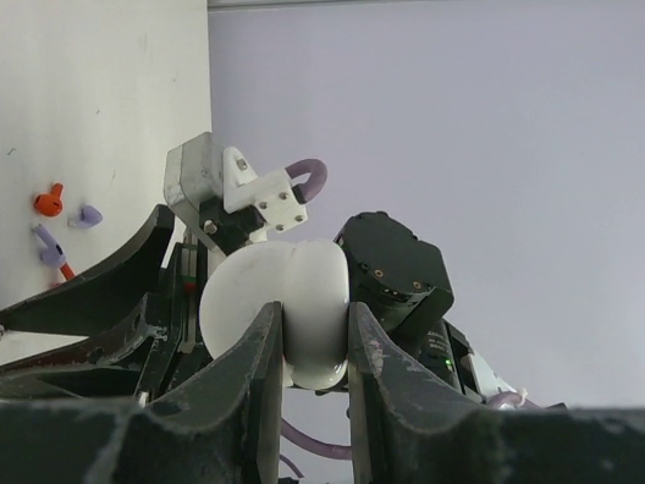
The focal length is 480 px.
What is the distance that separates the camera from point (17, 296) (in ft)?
0.953

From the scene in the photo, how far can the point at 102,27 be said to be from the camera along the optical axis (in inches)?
16.31

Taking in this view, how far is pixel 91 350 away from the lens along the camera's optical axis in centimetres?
22.7

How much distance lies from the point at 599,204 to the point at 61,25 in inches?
32.95

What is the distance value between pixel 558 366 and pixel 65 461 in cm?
93.9

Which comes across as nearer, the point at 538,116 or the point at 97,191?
the point at 97,191

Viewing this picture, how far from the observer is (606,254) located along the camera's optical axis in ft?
2.727

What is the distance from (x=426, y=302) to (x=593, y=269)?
71.8cm

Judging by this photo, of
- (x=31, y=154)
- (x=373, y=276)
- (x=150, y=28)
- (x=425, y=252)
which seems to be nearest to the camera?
(x=373, y=276)

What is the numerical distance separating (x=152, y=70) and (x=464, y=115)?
1.767 feet

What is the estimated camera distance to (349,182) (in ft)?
2.788

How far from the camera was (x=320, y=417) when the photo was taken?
0.860 metres

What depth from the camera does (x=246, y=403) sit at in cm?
7.3

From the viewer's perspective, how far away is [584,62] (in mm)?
829

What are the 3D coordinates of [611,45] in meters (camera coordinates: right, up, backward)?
(0.505, 0.343, -0.827)

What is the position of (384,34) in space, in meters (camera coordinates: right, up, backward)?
(0.109, 0.367, -0.844)

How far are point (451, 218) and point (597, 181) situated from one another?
0.264 meters

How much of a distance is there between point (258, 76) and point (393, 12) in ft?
0.870

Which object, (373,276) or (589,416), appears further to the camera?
(373,276)

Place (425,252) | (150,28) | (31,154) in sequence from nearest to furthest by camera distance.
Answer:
(425,252) → (31,154) → (150,28)

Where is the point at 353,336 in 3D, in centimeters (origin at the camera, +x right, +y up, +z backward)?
(0.7, -2.2, -11.1)

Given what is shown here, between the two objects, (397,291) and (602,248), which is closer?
(397,291)

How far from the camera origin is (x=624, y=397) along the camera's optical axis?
0.833m
